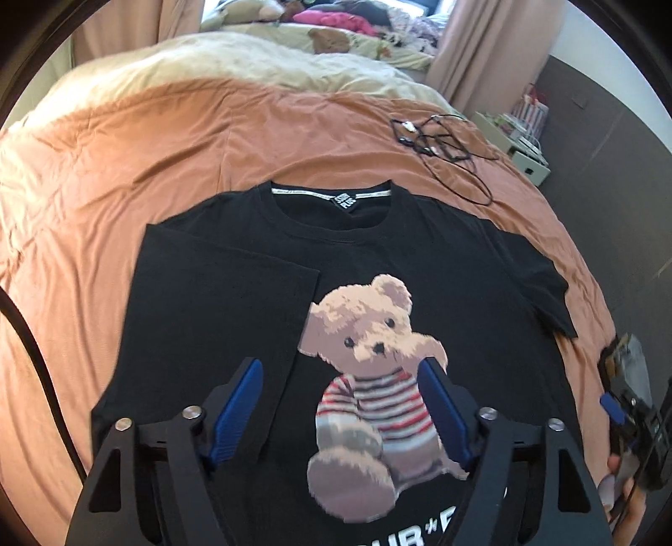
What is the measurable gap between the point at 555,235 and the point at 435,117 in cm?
42.9

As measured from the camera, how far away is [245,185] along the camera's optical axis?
1.030ft

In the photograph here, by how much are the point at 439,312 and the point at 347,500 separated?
0.21 m

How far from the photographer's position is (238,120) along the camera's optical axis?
39.7cm

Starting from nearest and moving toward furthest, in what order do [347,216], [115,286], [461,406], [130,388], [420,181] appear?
[461,406] → [130,388] → [115,286] → [347,216] → [420,181]

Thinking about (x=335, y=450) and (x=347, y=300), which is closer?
(x=335, y=450)

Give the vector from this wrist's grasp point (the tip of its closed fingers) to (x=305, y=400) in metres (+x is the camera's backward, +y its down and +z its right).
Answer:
(-0.066, 0.056, -0.025)

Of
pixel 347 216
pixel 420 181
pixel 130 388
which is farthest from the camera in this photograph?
pixel 420 181

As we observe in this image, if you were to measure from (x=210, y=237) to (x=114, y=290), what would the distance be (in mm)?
131

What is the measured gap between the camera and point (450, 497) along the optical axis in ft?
0.53

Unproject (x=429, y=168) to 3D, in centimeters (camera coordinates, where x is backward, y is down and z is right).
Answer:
(-43.3, -23.3, 17.7)

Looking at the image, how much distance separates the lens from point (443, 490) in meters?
0.17

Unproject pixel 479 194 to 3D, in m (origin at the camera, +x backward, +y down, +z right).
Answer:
(-0.432, -0.190, 0.283)

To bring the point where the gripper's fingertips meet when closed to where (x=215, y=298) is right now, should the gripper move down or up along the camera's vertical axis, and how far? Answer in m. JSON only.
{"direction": "up", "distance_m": 0.026}

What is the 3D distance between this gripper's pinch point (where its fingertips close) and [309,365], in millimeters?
91

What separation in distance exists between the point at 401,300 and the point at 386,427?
0.13 m

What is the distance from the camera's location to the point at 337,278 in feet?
0.87

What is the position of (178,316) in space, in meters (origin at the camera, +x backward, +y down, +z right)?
(-0.206, 0.024, -0.147)

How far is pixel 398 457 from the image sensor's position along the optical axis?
180 mm

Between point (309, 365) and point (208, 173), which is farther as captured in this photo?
point (208, 173)

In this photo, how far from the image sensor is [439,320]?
0.26 meters

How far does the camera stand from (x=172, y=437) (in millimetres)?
57

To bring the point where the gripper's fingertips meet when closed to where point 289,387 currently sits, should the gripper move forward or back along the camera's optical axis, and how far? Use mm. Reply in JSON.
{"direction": "forward", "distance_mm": 69}

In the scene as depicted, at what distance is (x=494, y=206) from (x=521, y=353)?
311 mm

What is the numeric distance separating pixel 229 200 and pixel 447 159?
18.08 inches

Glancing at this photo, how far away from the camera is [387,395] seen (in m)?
0.21

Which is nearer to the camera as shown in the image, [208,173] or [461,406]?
[461,406]
